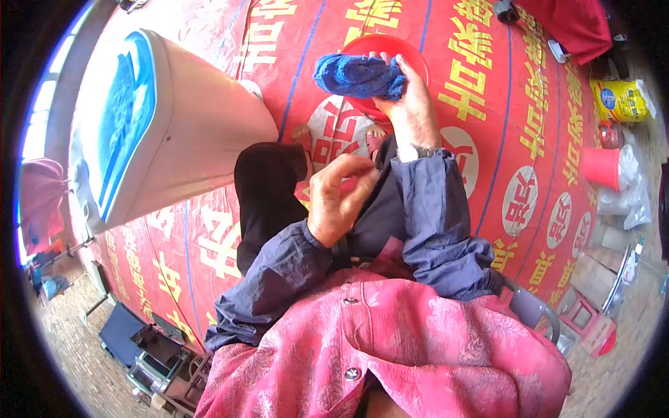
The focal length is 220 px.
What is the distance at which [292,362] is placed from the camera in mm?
147

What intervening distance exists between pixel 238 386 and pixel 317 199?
227mm

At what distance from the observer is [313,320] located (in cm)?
19.5

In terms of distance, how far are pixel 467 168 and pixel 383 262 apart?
2.564ft

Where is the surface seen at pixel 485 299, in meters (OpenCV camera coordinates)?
(0.157, 0.101, 0.194)

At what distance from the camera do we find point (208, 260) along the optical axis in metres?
1.056

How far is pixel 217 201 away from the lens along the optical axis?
0.963m

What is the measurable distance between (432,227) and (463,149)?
82.2 cm

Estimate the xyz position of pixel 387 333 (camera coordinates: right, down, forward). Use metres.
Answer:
(0.031, 0.097, 0.150)

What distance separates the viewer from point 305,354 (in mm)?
162

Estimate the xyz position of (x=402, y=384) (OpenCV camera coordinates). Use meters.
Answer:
(0.037, 0.117, 0.108)

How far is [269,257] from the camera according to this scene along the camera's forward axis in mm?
253

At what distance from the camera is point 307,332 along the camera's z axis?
18.2 cm

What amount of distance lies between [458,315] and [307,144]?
838mm

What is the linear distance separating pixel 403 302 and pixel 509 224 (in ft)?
3.746

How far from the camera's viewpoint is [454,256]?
25.6 cm

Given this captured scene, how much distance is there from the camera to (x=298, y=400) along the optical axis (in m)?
0.122
